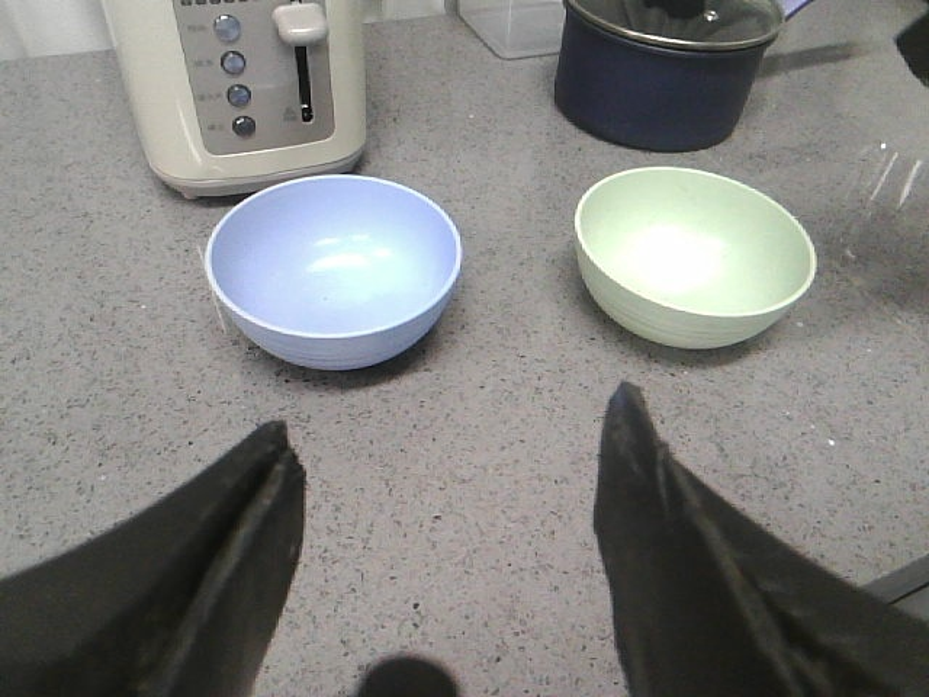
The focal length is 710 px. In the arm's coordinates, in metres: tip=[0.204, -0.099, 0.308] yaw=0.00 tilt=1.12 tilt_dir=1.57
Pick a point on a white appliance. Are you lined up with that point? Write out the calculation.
White appliance: pixel (247, 87)
Going straight down, the gripper lands: below the image
Offset right in the image ≈ -0.128 m
Offset up in the image ≈ 0.341 m
Image right, in the arm's axes = (cos(yaw), sin(yaw)) = (cos(0.00), sin(0.00)) = (1.000, 0.000)
Image up, in the arm's axes = (-sin(yaw), cos(yaw)) = (0.000, 1.000)
Move = offset right × image right + offset up × image up = -0.128 × (1.000, 0.000) + 0.341 × (0.000, 1.000) = (-0.128, 0.341) m
Goal = tip + move = (0.204, -0.099) + (-0.128, 0.341) = (0.076, 0.242) m
Length of the move = √((-0.128)² + 0.341²) = 0.364 m
Lined up (within 0.02 m)? 0.364 ≥ 0.02, so no
